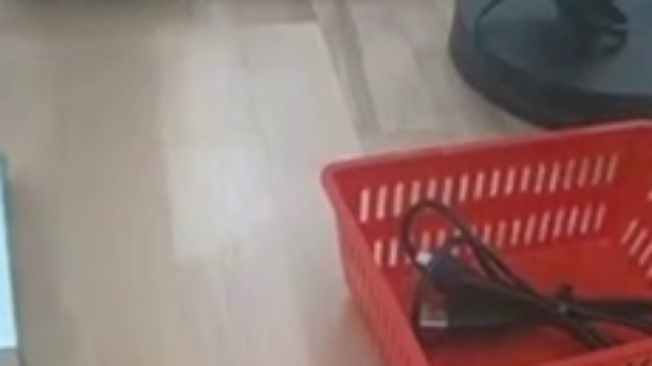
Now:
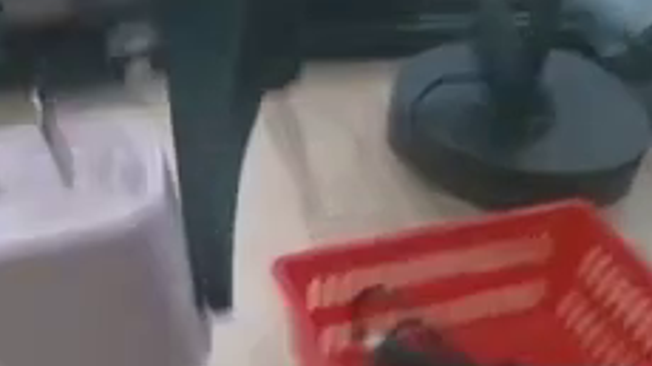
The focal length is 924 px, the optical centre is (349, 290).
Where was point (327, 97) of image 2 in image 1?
[387, 9]
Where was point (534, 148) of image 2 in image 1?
[603, 68]
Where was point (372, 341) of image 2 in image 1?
[423, 257]
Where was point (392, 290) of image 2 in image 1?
[446, 206]
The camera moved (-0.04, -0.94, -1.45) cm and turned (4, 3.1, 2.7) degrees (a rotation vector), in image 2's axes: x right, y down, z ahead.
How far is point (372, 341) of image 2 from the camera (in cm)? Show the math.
In image 1: (423, 257)
Lens distortion: small
Without the rotation = (423, 257) rotated by (-4, -3.1, -2.7) degrees = (373, 319)
Parallax in y = 319 - 341 = -22 px
Pixels from centre = 319 - 290 = 29 px
Depth = (focal length * move down - pixels from centre * move ahead) / parallax = (924 * (-0.94) - 29 * (-1.45)) / (-22) = (-868.56 - (-42.05)) / (-22) = -826.51 / (-22) = 37.6 cm
